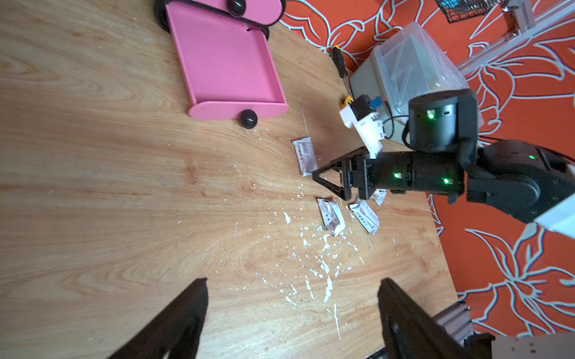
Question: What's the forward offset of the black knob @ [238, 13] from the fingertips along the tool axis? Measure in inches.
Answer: 13in.

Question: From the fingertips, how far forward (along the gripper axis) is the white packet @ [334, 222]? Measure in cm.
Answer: 23cm.

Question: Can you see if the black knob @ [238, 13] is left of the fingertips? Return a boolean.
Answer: True

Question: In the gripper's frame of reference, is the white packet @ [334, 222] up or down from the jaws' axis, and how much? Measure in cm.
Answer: 16cm down.

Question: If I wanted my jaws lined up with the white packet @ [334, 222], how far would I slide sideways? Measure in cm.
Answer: 8cm to the right.

